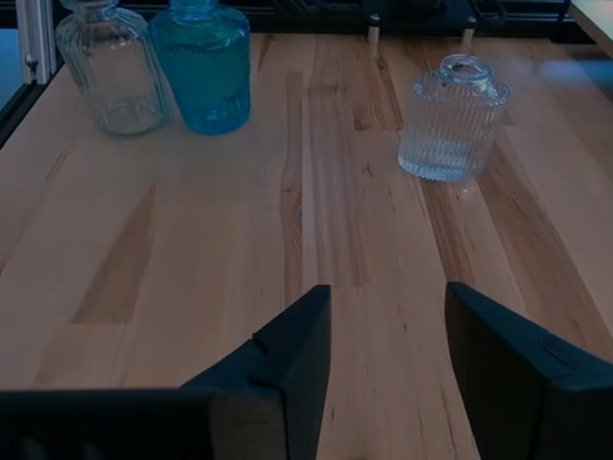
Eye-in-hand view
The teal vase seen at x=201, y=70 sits 30.3 centimetres from the camera.
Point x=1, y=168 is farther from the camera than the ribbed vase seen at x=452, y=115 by 5.6 centimetres.
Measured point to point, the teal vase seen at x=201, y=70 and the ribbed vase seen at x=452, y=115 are 17.9 centimetres apart.
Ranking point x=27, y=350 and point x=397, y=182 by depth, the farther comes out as point x=397, y=182.
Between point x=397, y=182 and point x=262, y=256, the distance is 11.7 centimetres.
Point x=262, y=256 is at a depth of 26.4 centimetres.
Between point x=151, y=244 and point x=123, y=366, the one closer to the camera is point x=123, y=366.
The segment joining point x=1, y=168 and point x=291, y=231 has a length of 22.1 centimetres.
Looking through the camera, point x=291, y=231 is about 27.6 centimetres away.
